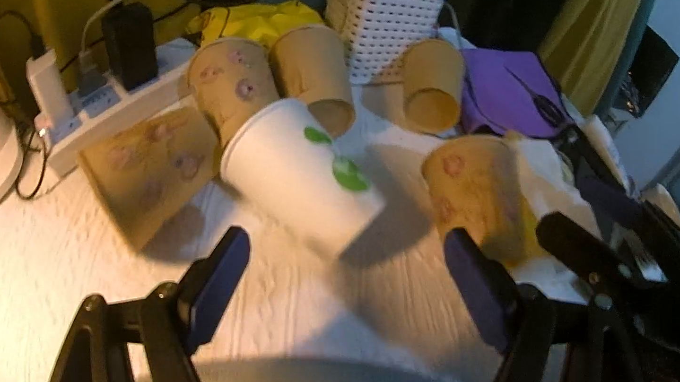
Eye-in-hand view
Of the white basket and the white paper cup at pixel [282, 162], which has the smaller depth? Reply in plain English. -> The white paper cup is nearer.
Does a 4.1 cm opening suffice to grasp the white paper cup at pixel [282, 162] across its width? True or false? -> False.
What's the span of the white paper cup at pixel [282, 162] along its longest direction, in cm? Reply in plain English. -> 8.8 cm.
